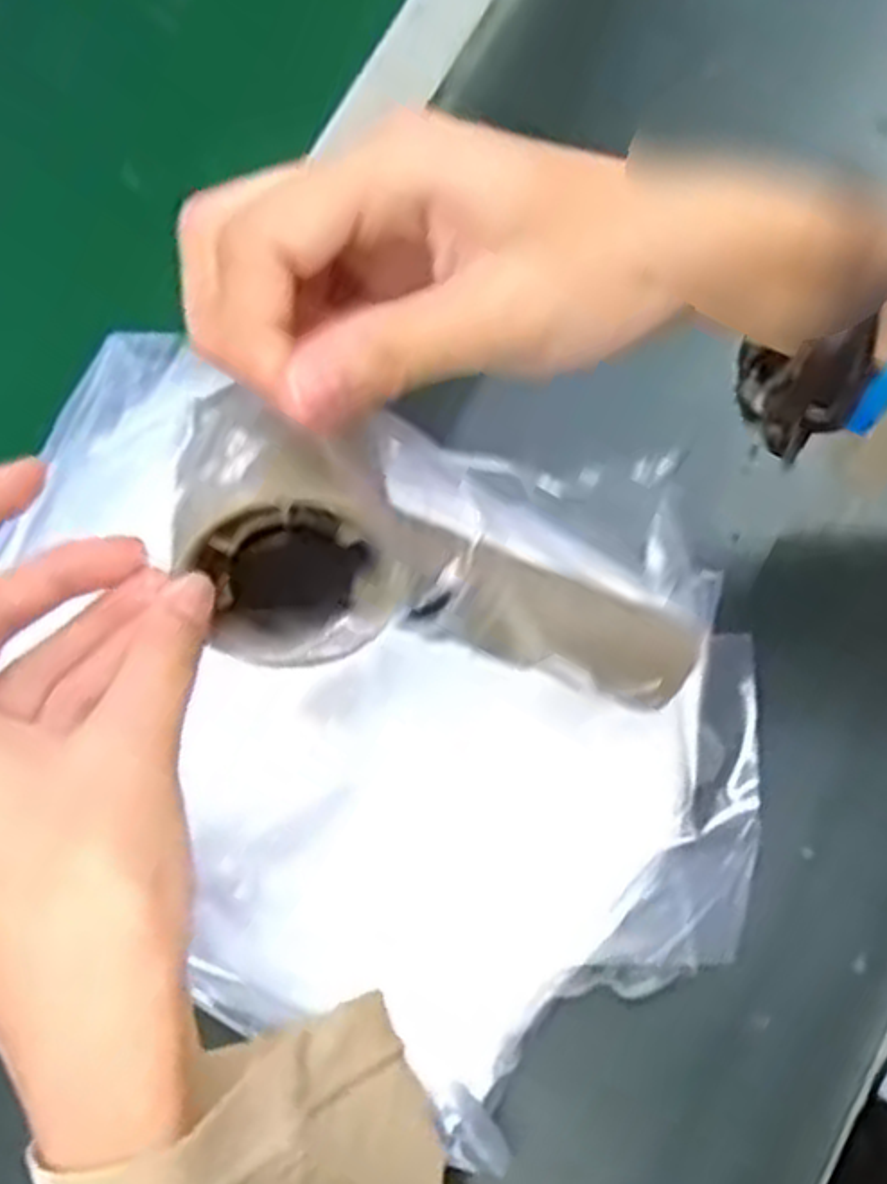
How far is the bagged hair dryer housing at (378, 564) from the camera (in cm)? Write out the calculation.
Endpoints: (177, 480), (693, 672)
Physical size ≈ 15.0 cm
Apparent size = √((693 − 177)² + (672 − 480)²) = 551 px
Focal length ≈ 1310 px
Distance = focal length × physical size / apparent size = 1310 × 15.0 / 551 = 35.7 cm
